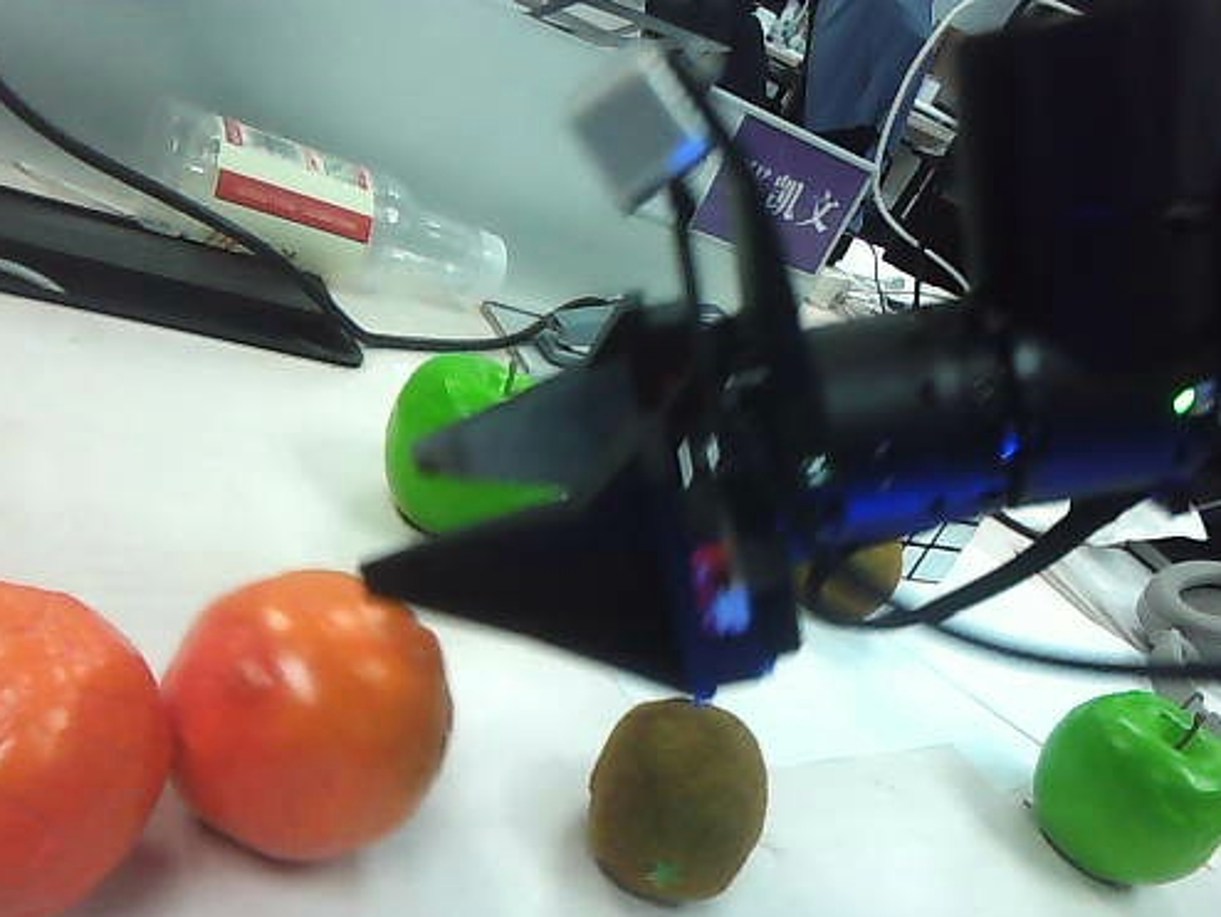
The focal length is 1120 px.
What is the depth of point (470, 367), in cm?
46.3
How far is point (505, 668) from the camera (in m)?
0.427
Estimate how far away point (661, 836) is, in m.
0.339
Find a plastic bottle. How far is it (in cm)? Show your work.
Location: (352, 226)
Edges: (156, 154), (501, 281)
Apparent size = √((501 - 156)² + (281 - 154)²) = 368 px
True size ≈ 20.2 cm
Depth = focal length × true size / apparent size = 1120 × 20.2 / 368 = 61.5 cm
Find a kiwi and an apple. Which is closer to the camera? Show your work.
Kiwi: pixel (675, 819), depth ≈ 33.9 cm
Apple: pixel (1143, 789), depth ≈ 46.2 cm
Compare the depths: 33.9 < 46.2
Closer: kiwi
